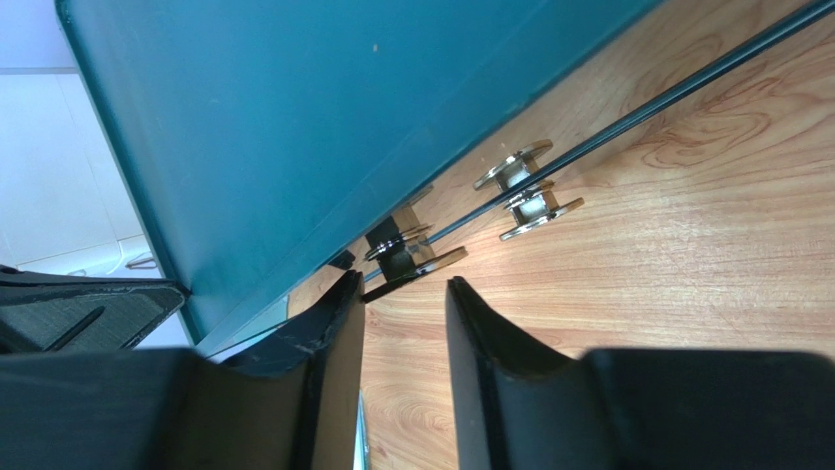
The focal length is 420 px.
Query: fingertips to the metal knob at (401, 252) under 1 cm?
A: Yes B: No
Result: B
